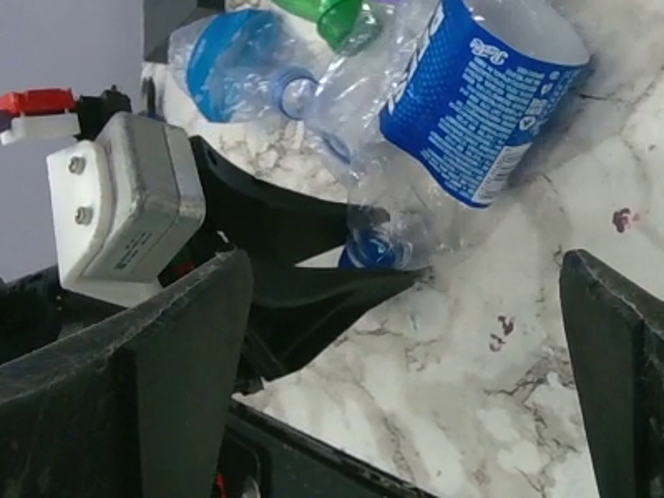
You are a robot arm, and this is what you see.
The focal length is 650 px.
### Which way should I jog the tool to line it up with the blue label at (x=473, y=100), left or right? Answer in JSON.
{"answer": "right"}

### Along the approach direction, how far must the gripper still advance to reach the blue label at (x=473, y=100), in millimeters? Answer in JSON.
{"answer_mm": 100}

